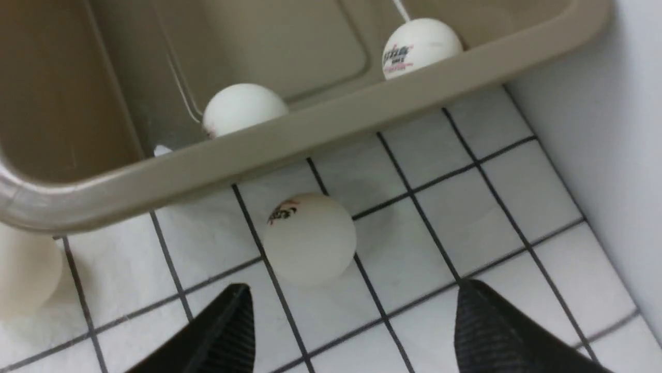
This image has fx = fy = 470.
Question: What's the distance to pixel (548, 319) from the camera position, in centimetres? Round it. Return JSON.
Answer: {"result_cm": 22}

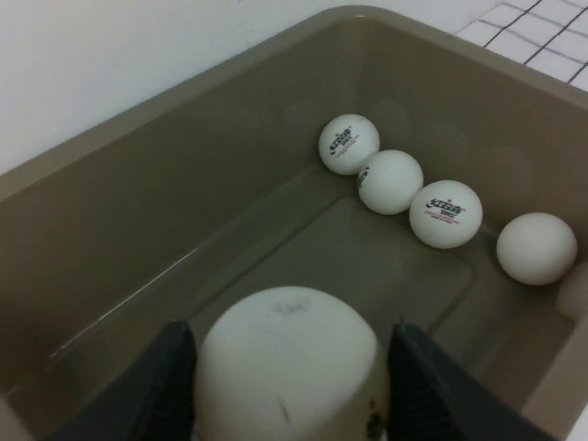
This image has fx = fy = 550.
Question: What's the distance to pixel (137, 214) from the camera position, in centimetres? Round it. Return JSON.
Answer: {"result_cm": 28}

